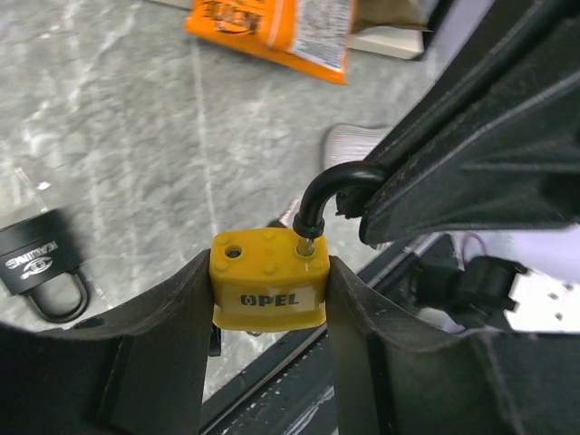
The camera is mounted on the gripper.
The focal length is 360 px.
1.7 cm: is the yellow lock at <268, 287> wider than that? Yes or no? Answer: Yes.
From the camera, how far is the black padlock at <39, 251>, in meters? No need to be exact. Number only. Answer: 0.26
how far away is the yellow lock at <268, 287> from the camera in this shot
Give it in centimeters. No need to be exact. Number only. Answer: 12
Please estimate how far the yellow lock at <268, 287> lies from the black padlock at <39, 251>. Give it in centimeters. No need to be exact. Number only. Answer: 23
